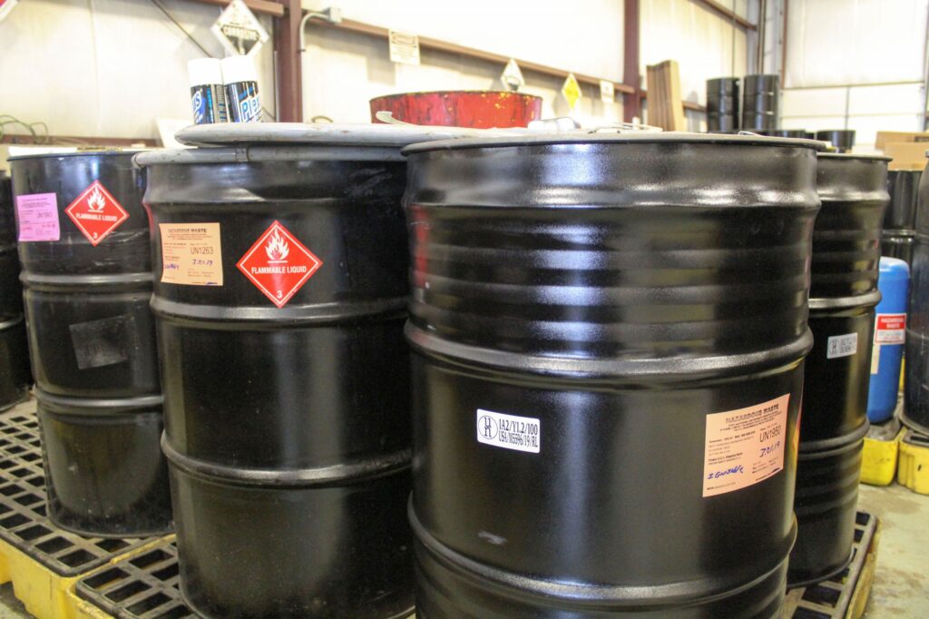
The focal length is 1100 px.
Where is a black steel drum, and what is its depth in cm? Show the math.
Pixel: (286, 375)
Edges: (268, 129), (301, 616)
Size in the image = √((301 - 268)² + (616 - 129)²) = 488 px
True size ≈ 97.5 cm
Depth = focal length × true size / size in the image = 1100 × 97.5 / 488 = 219.8 cm
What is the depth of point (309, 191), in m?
2.109
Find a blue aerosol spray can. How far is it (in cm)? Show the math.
Pixel: (241, 89)
Edges: (236, 55), (247, 122)
Size in the image = √((247 - 236)² + (122 - 55)²) = 68 px
True size ≈ 16.1 cm
Depth = focal length × true size / size in the image = 1100 × 16.1 / 68 = 260.4 cm
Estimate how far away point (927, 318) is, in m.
3.490
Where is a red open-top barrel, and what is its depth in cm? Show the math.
Pixel: (460, 109)
Edges: (371, 107), (540, 109)
Size in the image = √((540 - 371)² + (109 - 107)²) = 169 px
True size ≈ 49.9 cm
Depth = focal length × true size / size in the image = 1100 × 49.9 / 169 = 324.8 cm
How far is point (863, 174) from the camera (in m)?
2.346
